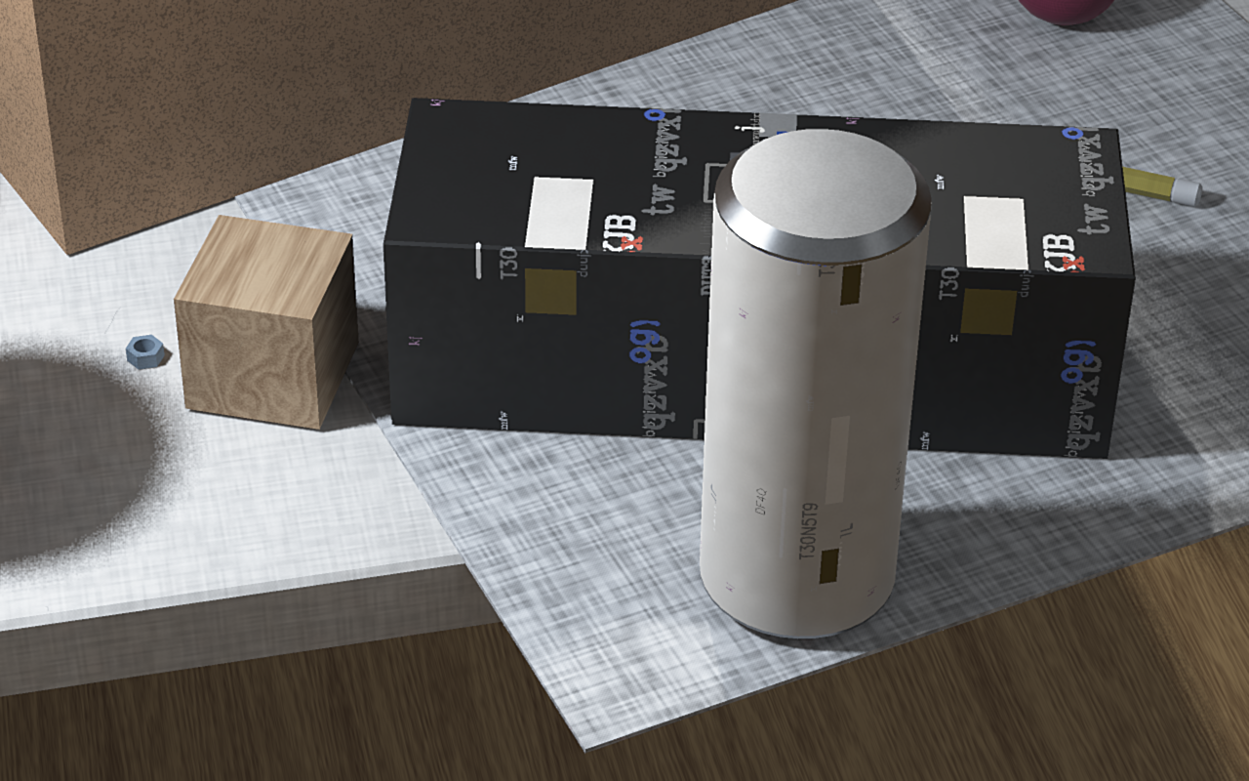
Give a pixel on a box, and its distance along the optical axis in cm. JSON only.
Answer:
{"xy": [612, 271], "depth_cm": 82.5}

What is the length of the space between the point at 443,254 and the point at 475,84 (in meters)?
0.167

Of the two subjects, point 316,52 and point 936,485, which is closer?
point 936,485

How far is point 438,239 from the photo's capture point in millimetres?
824

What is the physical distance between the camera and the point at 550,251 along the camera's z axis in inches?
32.36

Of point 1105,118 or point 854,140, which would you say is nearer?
point 854,140

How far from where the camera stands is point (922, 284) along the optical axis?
74.4cm

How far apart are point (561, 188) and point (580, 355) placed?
4.7cm

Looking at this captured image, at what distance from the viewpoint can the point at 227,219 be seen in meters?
0.874

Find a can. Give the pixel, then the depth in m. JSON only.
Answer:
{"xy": [810, 379], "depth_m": 0.739}

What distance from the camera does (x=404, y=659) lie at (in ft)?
6.176

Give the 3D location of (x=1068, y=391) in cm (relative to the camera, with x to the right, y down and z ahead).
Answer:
(12.5, 0.0, 84.3)

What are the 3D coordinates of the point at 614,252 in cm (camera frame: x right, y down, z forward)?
(-0.3, -3.8, 82.1)

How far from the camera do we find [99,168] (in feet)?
2.997

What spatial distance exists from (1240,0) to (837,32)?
0.144 m

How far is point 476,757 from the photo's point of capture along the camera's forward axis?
1820 mm

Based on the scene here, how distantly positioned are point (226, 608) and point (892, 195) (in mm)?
222

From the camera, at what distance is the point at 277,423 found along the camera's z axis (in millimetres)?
869

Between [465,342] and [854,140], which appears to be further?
[465,342]
